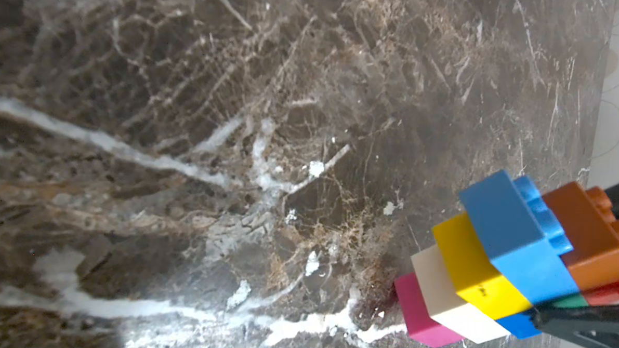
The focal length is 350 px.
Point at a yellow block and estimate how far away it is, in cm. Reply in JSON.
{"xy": [483, 286], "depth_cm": 15.0}
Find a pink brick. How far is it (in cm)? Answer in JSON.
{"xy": [427, 332], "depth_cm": 18.3}
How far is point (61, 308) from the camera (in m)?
0.09
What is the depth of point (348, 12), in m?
0.15
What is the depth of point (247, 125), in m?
0.12
